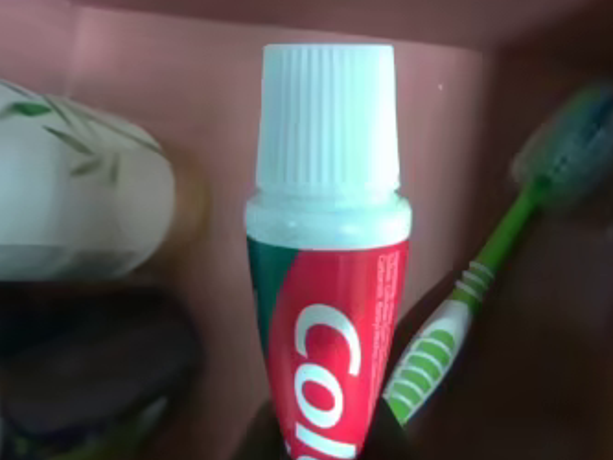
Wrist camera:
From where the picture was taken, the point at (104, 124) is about fourteen centimetres away.
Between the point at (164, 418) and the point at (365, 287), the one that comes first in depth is the point at (365, 287).
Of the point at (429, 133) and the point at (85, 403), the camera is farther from the point at (429, 133).
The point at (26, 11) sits nineteen centimetres from the camera.
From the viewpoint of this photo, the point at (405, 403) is seventeen centimetres away.
